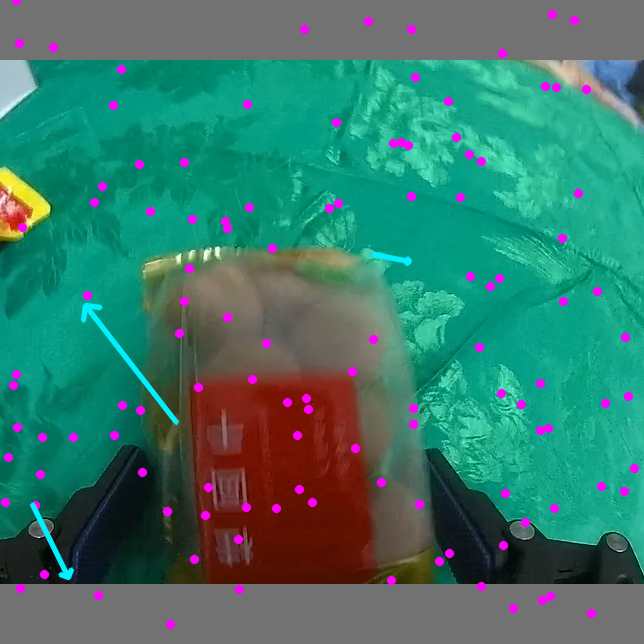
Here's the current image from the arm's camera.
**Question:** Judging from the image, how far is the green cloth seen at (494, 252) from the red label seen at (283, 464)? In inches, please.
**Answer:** 5.8

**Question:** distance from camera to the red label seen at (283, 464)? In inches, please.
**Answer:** 2.7

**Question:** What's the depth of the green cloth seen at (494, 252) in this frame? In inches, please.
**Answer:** 6.6

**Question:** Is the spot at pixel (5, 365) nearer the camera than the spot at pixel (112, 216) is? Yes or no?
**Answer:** Yes.

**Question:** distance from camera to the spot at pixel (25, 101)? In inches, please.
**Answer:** 10.6

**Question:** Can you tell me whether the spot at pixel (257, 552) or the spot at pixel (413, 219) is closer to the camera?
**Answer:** spot at pixel (257, 552)

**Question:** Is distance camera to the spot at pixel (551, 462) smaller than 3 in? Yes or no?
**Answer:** No.

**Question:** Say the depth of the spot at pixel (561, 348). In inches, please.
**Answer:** 5.7

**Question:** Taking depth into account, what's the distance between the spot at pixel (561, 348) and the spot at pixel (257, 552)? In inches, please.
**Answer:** 5.9

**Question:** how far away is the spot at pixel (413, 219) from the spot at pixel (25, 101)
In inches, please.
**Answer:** 17.3

